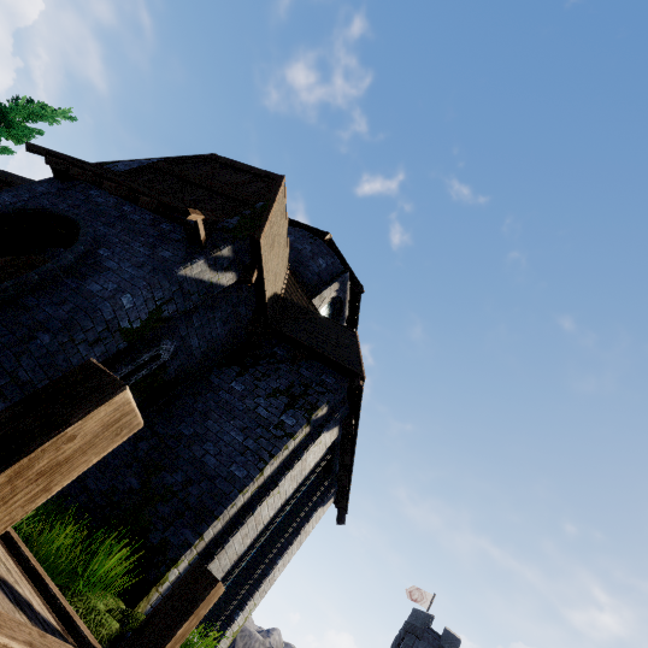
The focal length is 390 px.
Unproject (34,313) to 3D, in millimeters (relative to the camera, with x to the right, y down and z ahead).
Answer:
(-4718, -165, 6456)

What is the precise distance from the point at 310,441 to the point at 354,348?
319 centimetres

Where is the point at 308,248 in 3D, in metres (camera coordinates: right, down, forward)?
(-0.59, -2.93, 15.06)

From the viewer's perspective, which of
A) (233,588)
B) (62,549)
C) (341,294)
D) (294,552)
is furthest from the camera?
(341,294)

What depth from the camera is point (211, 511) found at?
278 inches

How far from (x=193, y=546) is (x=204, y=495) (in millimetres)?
854

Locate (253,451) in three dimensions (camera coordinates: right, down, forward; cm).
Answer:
(-145, 262, 799)

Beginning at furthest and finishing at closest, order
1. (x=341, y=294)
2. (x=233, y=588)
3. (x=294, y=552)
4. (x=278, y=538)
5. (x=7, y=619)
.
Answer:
(x=341, y=294) → (x=294, y=552) → (x=278, y=538) → (x=233, y=588) → (x=7, y=619)

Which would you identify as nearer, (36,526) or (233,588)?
(36,526)

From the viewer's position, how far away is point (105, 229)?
875cm

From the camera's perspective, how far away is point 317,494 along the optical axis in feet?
36.5

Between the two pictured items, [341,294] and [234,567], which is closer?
[234,567]

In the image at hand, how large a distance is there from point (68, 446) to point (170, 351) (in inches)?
270

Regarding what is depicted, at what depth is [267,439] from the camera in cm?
821

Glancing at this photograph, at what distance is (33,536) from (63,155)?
347 inches

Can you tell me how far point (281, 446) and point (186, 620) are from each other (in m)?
4.43

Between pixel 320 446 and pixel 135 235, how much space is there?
6376 millimetres

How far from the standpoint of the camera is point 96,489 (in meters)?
7.36

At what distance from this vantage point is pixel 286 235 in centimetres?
1243

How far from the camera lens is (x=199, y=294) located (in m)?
8.22

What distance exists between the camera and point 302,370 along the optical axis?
969 cm

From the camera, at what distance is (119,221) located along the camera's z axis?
907 cm
